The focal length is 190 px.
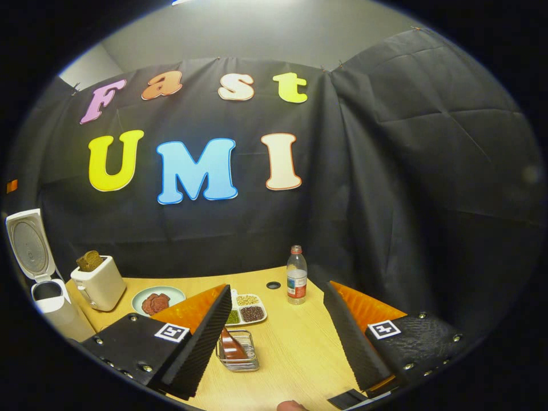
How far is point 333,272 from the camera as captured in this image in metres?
0.785

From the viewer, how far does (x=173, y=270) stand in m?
0.729

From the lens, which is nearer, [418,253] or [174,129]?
[418,253]

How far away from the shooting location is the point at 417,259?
0.483 m

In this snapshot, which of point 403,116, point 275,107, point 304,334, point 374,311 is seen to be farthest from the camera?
point 275,107

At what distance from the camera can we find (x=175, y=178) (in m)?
0.725

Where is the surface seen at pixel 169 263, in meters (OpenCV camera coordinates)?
(-0.497, 0.309, 0.723)

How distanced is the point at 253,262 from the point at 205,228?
11.07 inches

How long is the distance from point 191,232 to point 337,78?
1.277 m

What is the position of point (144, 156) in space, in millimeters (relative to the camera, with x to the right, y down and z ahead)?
(-605, -266, 669)

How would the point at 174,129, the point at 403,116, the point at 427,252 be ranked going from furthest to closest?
the point at 174,129 > the point at 403,116 > the point at 427,252

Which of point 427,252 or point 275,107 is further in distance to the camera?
point 275,107

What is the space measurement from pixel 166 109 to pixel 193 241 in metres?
0.758

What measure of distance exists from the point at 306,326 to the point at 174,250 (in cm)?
66.1

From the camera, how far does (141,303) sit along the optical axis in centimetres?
41.6

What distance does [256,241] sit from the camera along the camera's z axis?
813mm

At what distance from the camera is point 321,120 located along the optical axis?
34.06 inches

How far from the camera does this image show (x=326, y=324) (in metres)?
0.385

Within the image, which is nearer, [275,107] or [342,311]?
[342,311]

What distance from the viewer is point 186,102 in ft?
2.328

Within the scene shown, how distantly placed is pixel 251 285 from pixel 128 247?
633mm

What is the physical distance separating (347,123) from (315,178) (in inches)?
14.81

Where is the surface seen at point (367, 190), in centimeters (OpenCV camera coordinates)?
(38.9, -7.0, 69.1)
